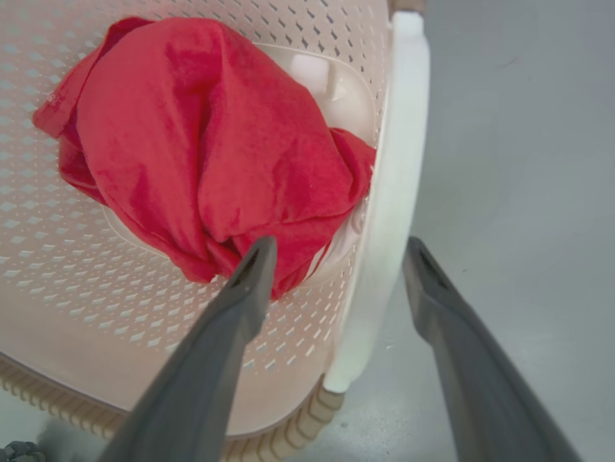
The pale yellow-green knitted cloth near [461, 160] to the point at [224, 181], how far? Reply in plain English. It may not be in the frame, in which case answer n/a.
n/a

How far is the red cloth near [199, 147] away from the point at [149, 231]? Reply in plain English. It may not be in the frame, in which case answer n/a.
Measured point to point, the red cloth near [199, 147] and the point at [149, 231] are 6.8 cm apart.

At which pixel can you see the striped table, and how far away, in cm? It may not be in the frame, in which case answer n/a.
n/a

